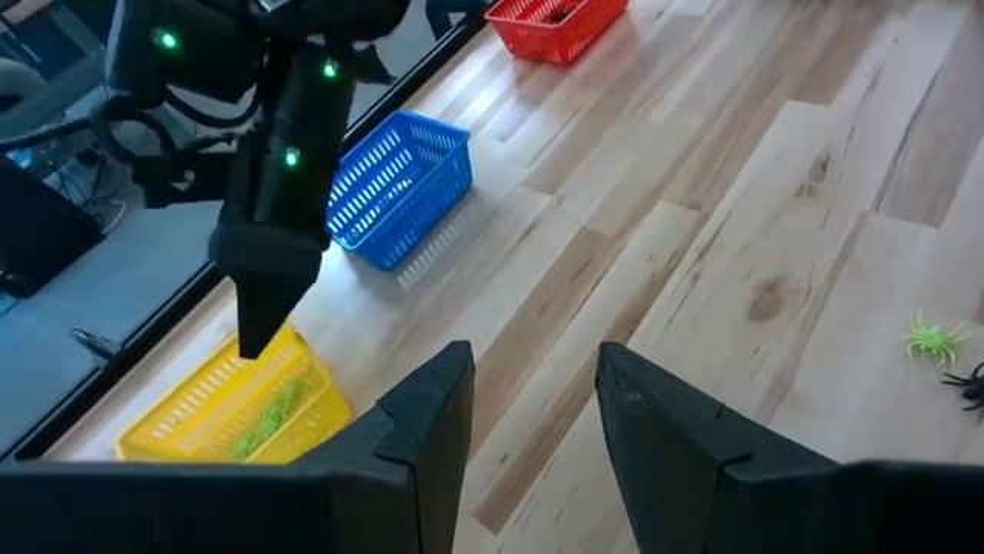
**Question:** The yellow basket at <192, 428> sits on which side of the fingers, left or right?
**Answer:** left

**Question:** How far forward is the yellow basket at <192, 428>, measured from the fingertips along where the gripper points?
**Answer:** 23.4 centimetres

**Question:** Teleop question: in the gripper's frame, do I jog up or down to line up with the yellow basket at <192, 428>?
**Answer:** down

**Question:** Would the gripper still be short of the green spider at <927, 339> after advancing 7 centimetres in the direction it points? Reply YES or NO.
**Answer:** YES

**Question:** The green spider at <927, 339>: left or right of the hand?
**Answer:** right

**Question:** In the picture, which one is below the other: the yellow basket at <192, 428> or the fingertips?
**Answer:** the yellow basket at <192, 428>

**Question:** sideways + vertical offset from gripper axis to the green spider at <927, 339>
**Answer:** right: 24.2 centimetres and down: 7.5 centimetres

